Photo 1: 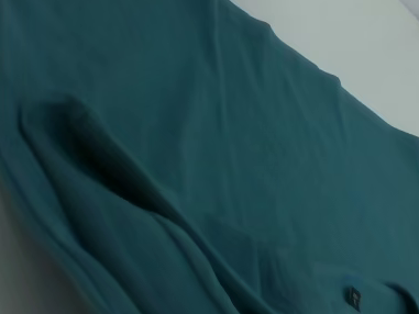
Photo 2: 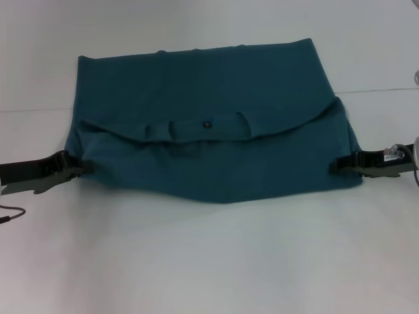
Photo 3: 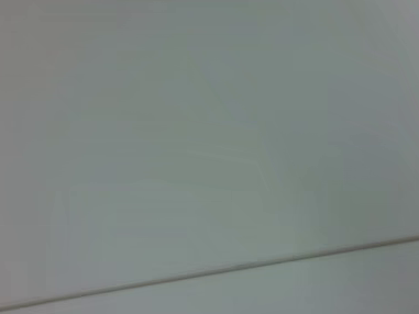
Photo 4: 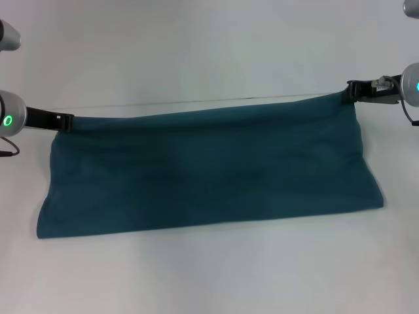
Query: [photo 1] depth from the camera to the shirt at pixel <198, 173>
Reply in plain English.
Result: Somewhere near 0.378 metres.
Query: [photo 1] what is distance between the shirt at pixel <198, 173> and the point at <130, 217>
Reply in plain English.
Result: Best guess: 0.093 metres.
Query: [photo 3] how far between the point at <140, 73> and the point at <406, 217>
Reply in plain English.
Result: That's roughly 0.187 metres.
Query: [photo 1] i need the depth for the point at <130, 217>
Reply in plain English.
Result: 0.291 metres or so.
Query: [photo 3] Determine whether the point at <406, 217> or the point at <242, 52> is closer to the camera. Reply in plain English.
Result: That would be the point at <406, 217>.
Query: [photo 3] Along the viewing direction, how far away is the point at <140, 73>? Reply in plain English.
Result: Somewhere near 0.436 metres.
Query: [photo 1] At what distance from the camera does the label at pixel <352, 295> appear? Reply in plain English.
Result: About 0.444 metres.
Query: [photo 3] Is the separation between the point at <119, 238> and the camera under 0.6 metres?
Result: Yes
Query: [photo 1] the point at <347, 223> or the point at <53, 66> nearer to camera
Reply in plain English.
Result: Closer: the point at <53, 66>
